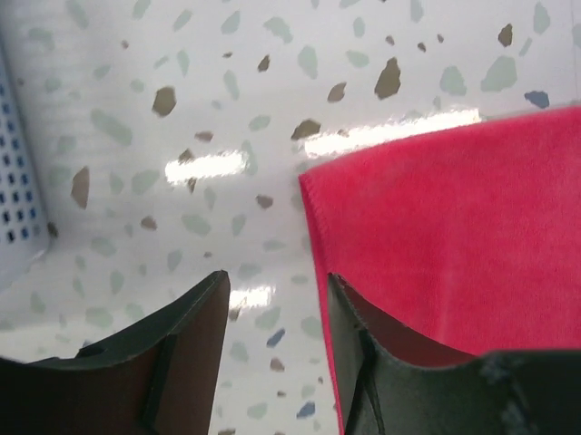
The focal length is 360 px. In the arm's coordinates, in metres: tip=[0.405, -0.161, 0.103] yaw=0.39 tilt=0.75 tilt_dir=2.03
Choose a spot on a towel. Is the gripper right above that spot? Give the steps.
Towel: at (450, 227)
Going straight down, the gripper lands at: (290, 245)
Offset right in the image ~ 0.101 m
Offset up in the image ~ 0.014 m
Image right, in the arm's axes = (cos(yaw), sin(yaw)) = (cos(0.39), sin(0.39)) = (0.925, 0.380)
Image up, in the arm's axes = (-sin(yaw), cos(yaw)) = (-0.380, 0.925)
Move = offset right * image right + offset up * image up = 0.101 * (0.925, 0.380) + 0.014 * (-0.380, 0.925) = (0.088, 0.051) m
Target = tip + move = (0.405, -0.161) + (0.088, 0.051) = (0.493, -0.110) m
Length of the move = sqrt(0.088**2 + 0.051**2) = 0.102 m
Lined up (within 0.02 m)? 0.102 >= 0.02, so no
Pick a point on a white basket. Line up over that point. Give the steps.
White basket: at (24, 239)
Going straight down, the gripper lands at: (290, 245)
Offset right in the image ~ -0.149 m
Offset up in the image ~ 0.007 m
Image right, in the arm's axes = (cos(yaw), sin(yaw)) = (cos(0.39), sin(0.39)) = (0.925, 0.380)
Image up, in the arm's axes = (-sin(yaw), cos(yaw)) = (-0.380, 0.925)
Move = offset right * image right + offset up * image up = -0.149 * (0.925, 0.380) + 0.007 * (-0.380, 0.925) = (-0.140, -0.050) m
Target = tip + move = (0.405, -0.161) + (-0.140, -0.050) = (0.265, -0.211) m
Length of the move = sqrt((-0.140)**2 + (-0.050)**2) = 0.149 m
Lined up already (within 0.02 m)? 0.149 >= 0.02, so no
